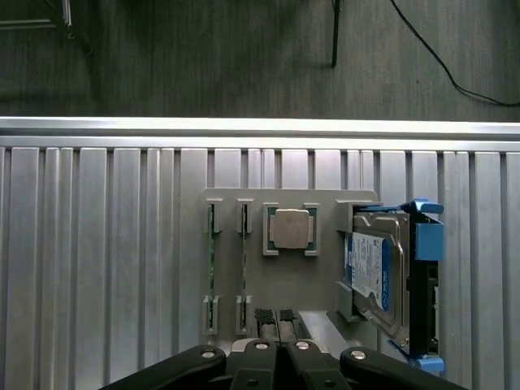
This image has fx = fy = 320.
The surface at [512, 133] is 0.0 centimeters above the tabletop.
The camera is 38.1 centimeters above the tabletop.
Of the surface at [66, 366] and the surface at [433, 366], the surface at [433, 366] is higher.
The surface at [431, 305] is 15.5 centimeters above the tabletop.
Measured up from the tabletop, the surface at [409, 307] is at 15.6 centimeters.
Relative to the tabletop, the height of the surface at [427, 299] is 15.5 centimeters.
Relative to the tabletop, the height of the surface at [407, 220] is 15.3 centimeters.
